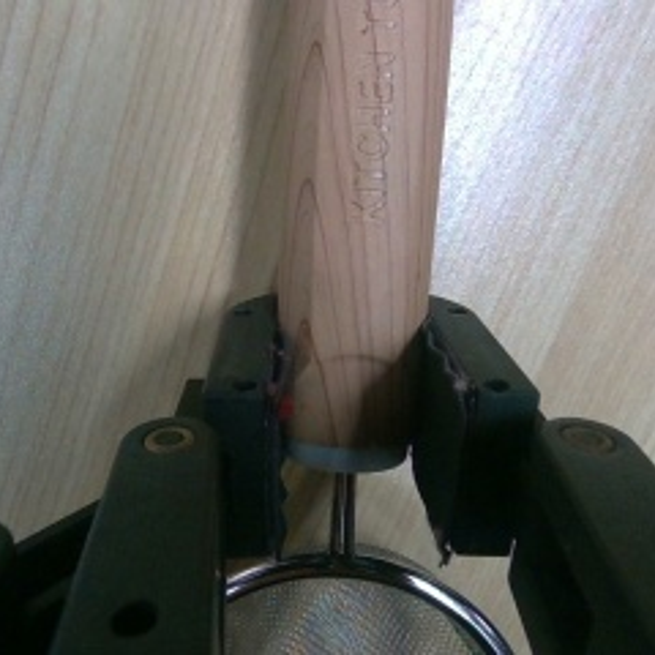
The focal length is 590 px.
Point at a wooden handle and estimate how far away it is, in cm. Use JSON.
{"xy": [372, 45], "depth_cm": 7.4}
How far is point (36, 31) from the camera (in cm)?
9.4
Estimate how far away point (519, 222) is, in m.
0.109
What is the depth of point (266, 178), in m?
0.103
